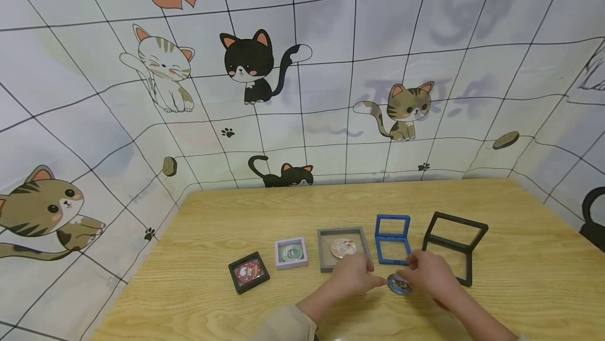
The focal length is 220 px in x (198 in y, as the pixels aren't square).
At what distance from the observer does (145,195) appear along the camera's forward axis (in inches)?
21.41

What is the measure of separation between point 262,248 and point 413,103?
0.54 meters

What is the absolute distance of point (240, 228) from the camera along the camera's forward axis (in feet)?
1.95

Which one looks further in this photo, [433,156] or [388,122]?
[433,156]

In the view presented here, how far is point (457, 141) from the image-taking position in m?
0.61

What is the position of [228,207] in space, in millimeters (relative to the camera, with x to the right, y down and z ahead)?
(-208, 119, 666)

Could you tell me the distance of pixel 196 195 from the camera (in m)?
0.74

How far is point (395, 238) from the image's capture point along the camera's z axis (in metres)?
0.52

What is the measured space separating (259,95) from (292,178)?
303mm

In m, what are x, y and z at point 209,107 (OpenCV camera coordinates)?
(-0.218, -0.172, 0.545)

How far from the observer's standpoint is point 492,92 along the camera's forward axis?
0.54m

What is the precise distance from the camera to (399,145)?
2.080ft

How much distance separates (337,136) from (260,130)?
0.696 ft

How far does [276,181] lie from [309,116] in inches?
10.66

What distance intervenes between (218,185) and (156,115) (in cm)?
29.6

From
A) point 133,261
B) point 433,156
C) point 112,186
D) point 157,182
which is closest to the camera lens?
point 112,186

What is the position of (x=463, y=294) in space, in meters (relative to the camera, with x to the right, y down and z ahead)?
(0.234, 0.193, 0.319)

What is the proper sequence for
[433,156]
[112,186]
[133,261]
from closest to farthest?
1. [112,186]
2. [133,261]
3. [433,156]

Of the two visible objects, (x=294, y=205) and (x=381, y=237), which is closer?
(x=381, y=237)

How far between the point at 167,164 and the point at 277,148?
0.31m

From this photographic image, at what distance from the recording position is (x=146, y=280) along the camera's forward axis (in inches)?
19.46

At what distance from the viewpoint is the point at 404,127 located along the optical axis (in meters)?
0.59

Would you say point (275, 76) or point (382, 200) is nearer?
point (275, 76)
